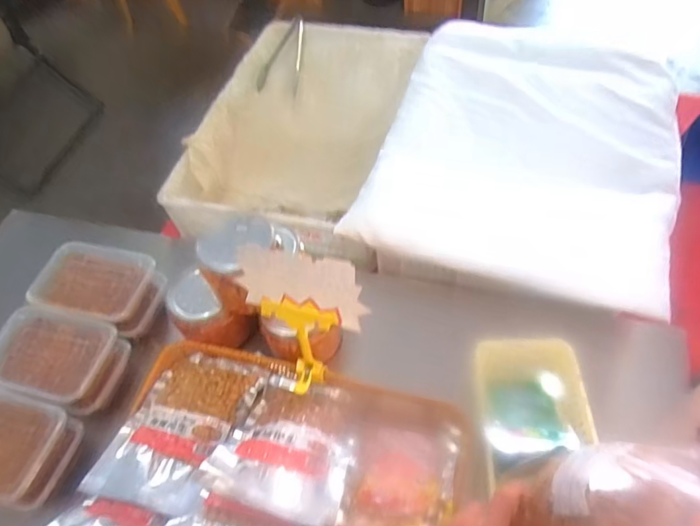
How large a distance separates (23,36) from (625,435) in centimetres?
264.5

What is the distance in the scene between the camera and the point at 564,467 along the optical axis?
48.2 cm

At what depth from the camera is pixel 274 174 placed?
108.9 cm

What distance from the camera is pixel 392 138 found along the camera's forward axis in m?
0.914

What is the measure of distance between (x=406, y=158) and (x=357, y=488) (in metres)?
0.542

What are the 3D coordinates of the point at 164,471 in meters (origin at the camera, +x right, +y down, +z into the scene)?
(-0.226, 0.253, 0.618)

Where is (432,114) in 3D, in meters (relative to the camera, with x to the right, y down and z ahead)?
(0.158, -0.285, 0.973)

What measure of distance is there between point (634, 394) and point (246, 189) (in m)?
0.811

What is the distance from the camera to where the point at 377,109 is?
3.666ft

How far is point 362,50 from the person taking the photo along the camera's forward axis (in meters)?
1.152

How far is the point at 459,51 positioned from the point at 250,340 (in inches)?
30.22

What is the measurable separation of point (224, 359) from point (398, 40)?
80.3 cm

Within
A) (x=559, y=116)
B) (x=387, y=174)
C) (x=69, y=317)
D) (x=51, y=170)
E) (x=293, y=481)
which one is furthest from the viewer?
(x=51, y=170)

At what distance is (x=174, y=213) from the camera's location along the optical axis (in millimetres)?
916

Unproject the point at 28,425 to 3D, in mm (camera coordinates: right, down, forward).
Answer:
(-404, 204, 645)

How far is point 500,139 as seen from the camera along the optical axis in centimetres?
93.9

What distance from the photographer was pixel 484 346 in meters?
0.669

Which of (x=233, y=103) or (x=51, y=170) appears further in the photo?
(x=51, y=170)

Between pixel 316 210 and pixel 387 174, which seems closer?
pixel 387 174

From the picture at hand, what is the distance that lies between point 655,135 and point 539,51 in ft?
1.098

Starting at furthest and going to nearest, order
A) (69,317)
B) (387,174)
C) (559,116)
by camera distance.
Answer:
(559,116)
(387,174)
(69,317)

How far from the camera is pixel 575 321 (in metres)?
0.778

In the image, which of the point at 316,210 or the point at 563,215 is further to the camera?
the point at 316,210
